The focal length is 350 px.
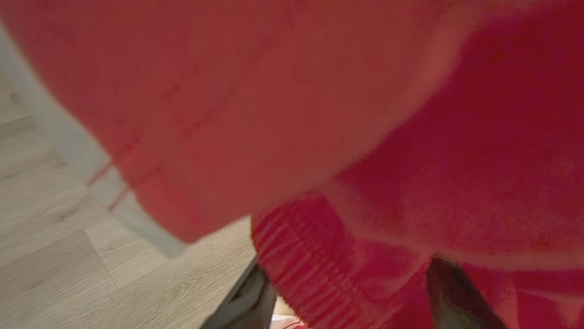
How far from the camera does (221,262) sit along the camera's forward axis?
2.109 feet

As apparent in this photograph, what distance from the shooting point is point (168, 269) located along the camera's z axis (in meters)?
0.614

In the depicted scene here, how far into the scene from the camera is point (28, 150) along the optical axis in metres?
0.930

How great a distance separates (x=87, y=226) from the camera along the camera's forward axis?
0.695 metres

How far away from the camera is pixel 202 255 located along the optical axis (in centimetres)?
65.5

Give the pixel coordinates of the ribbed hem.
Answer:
(323,274)

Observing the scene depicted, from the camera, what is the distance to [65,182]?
32.51 inches

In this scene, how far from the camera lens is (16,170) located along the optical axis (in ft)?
2.871
